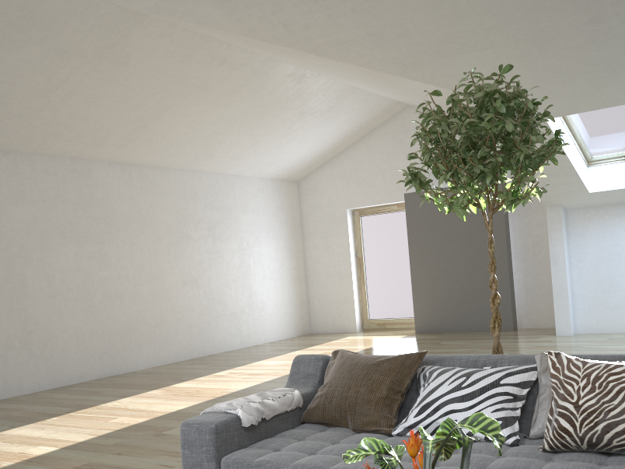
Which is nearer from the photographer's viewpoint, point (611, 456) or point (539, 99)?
point (611, 456)

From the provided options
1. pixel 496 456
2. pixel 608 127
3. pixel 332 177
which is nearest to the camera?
pixel 496 456

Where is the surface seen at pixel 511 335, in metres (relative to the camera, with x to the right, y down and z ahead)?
(2.77, 1.41, 9.47)

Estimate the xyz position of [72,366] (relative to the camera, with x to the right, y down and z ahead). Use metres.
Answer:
(-2.90, 1.60, 8.35)

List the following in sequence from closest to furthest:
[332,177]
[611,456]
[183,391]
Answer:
1. [611,456]
2. [183,391]
3. [332,177]

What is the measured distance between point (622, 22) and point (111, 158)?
244 inches

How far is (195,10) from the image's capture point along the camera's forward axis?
634 cm

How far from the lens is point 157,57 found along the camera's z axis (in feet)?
24.5

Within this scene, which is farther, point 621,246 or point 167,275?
point 167,275

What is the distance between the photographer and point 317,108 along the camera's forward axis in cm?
1013

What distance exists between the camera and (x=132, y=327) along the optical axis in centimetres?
916

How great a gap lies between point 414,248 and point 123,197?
452 centimetres

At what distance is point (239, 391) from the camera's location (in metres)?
6.72

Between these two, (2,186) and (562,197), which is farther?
(562,197)

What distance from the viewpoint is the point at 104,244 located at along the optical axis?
352 inches

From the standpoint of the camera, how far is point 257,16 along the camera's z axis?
6298 mm

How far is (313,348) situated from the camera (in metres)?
10.0

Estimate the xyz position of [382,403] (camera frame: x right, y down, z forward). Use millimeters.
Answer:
(297, 721, 2905)

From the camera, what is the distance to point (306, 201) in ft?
41.1

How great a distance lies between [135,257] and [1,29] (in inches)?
149

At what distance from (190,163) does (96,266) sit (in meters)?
2.20

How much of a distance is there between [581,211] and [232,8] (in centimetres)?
531

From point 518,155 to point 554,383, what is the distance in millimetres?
1078
